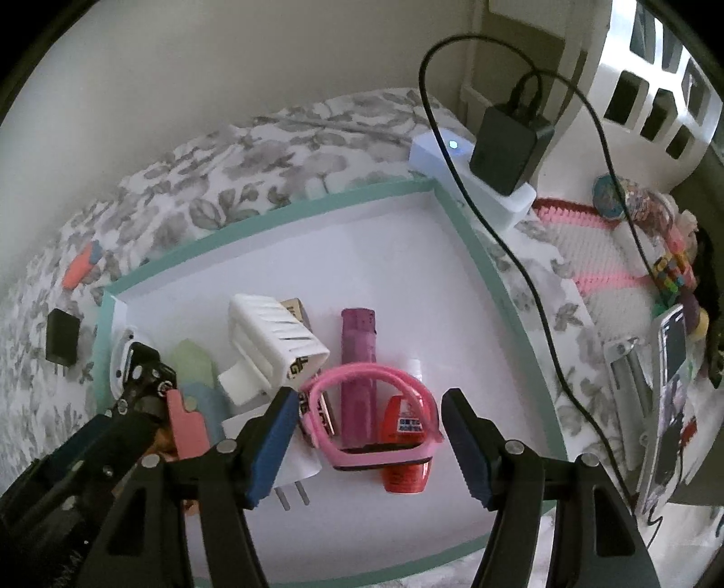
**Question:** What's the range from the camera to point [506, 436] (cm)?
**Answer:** 14.4 centimetres

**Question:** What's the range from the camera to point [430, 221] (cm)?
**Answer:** 20.1 centimetres

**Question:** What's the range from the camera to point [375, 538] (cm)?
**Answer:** 12.6 centimetres

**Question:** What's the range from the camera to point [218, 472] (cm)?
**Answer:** 6.2 centimetres

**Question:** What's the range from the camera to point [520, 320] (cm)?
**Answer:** 14.3 centimetres

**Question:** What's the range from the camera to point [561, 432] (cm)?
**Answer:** 11.7 centimetres

